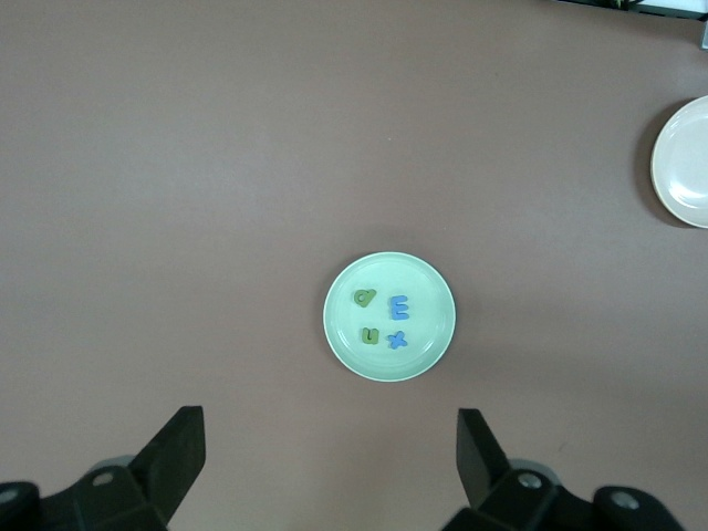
The distance between the camera and pixel (178, 18) comes out to 25 in.
Looking through the camera, pixel (196, 392) is about 27 in away.
From the look of it, pixel (4, 356) is 27 in from the camera.
